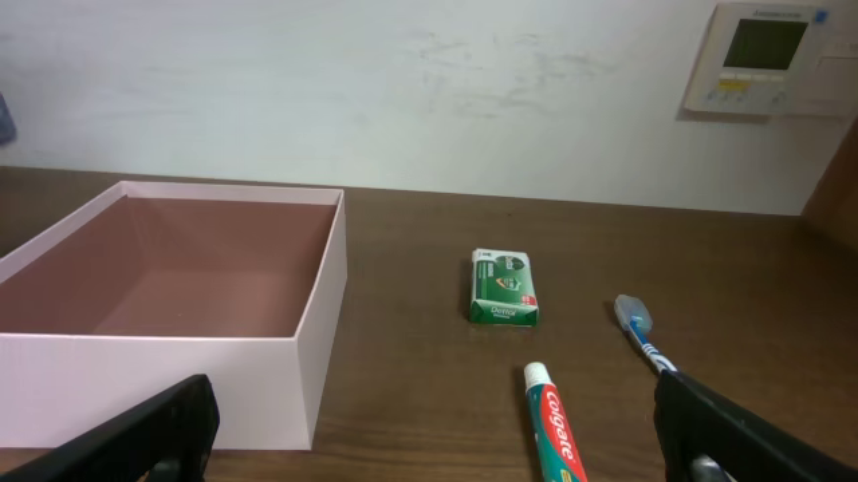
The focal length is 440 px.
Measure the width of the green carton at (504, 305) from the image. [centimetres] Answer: Roughly 5.3 cm.
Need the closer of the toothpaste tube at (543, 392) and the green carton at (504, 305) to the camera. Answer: The toothpaste tube.
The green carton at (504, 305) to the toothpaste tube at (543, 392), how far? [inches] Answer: Roughly 3.6 in.
